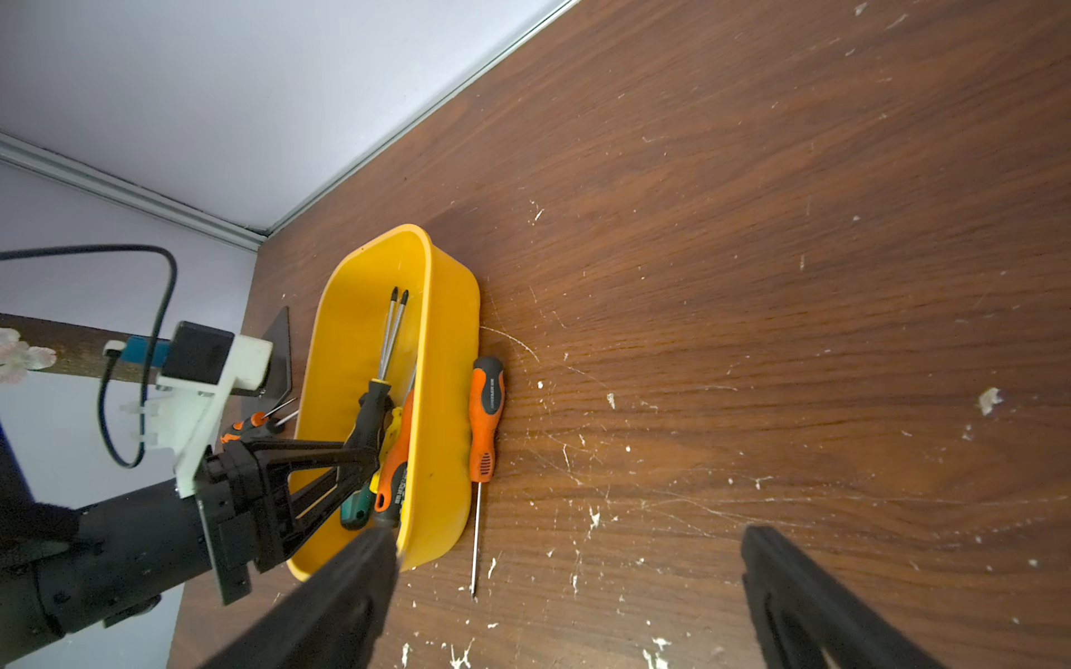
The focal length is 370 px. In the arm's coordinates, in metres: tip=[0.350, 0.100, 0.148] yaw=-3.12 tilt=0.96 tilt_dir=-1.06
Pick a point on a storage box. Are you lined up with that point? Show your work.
Storage box: pixel (447, 325)
Where the gripper would land if lowered vertically: (696, 516)
Offset right in the image ≈ -0.152 m
Offset up in the image ≈ 0.118 m
Image right, in the arm's axes = (cos(yaw), sin(yaw)) = (cos(-3.12), sin(-3.12)) = (-1.000, -0.022)
Image up, in the arm's axes = (-sin(yaw), cos(yaw)) = (0.022, -1.000)
Move = offset right × image right + offset up × image up = -0.152 × (-1.000, -0.022) + 0.118 × (0.022, -1.000) = (0.155, -0.115) m
New position = tip + move = (0.350, 0.100) + (0.155, -0.115) = (0.505, -0.015) m
Distance to move = √(0.155² + (-0.115)²) = 0.193 m
Lined up (within 0.02 m)? 0.193 ≥ 0.02, so no
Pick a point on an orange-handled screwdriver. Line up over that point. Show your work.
Orange-handled screwdriver: pixel (486, 416)
Where the gripper would land if lowered vertically: (696, 516)
Offset right in the image ≈ -0.135 m
Offset up in the image ≈ 0.058 m
Image right, in the arm's axes = (cos(yaw), sin(yaw)) = (cos(-3.12), sin(-3.12)) = (-1.000, -0.022)
Image up, in the arm's axes = (-sin(yaw), cos(yaw)) = (0.022, -1.000)
Move = offset right × image right + offset up × image up = -0.135 × (-1.000, -0.022) + 0.058 × (0.022, -1.000) = (0.136, -0.055) m
New position = tip + move = (0.350, 0.100) + (0.136, -0.055) = (0.486, 0.045) m
Distance to move = √(0.136² + (-0.055)²) = 0.147 m
Lined up to begin with (within 0.02 m)? 0.147 ≥ 0.02, so no
